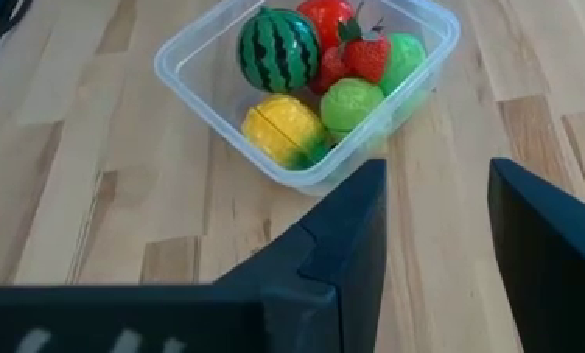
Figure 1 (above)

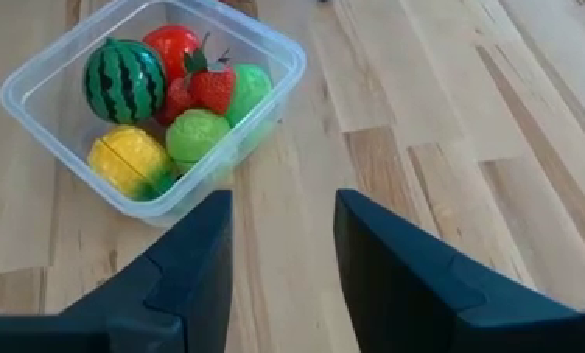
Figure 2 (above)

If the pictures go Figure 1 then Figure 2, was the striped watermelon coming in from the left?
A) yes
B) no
B)
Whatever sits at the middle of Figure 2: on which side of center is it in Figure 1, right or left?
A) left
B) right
B)
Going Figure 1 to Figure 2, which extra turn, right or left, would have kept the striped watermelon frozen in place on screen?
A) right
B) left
B)
